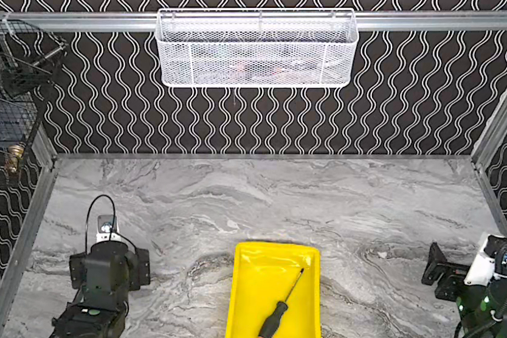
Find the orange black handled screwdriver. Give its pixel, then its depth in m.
(268, 329), 0.894 m
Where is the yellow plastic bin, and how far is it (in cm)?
(264, 275), 100.5 cm
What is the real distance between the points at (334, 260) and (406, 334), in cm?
21.4
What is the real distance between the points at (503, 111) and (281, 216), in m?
0.608
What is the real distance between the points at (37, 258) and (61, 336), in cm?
52.1
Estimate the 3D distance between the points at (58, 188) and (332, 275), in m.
0.718
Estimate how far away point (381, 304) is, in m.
0.963
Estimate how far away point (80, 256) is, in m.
0.813
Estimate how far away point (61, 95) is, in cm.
112.2
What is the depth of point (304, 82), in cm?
93.3
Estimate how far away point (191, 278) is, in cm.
99.7
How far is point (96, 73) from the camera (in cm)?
107.3
